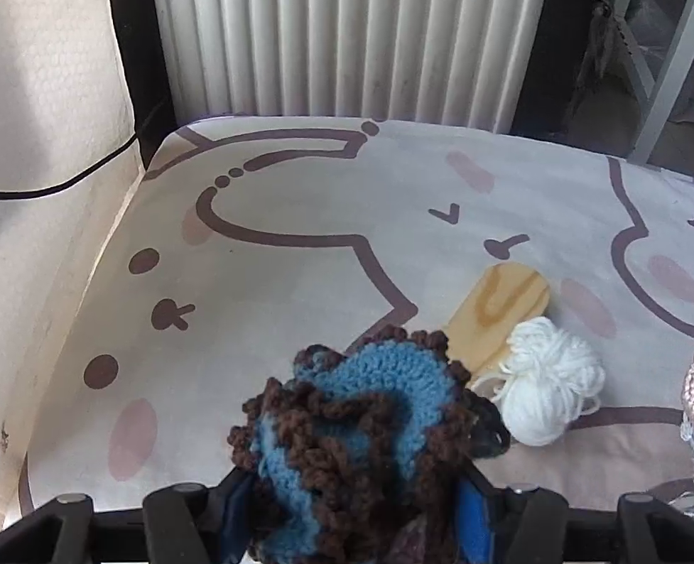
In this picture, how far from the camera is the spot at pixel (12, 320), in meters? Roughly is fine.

0.27

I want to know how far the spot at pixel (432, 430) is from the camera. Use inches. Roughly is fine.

5

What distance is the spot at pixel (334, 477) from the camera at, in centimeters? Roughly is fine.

11

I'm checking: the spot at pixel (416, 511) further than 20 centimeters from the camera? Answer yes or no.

no

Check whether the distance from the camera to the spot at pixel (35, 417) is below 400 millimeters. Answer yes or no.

yes

